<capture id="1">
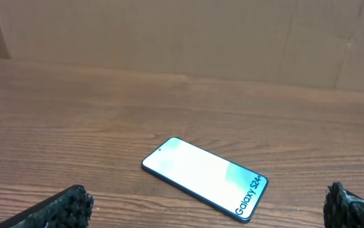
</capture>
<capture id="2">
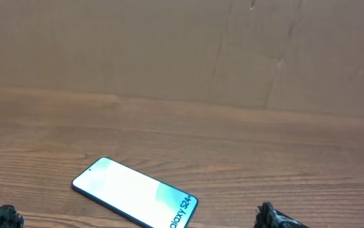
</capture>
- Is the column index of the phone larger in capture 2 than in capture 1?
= no
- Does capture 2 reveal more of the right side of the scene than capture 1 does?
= yes
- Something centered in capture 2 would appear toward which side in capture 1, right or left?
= right
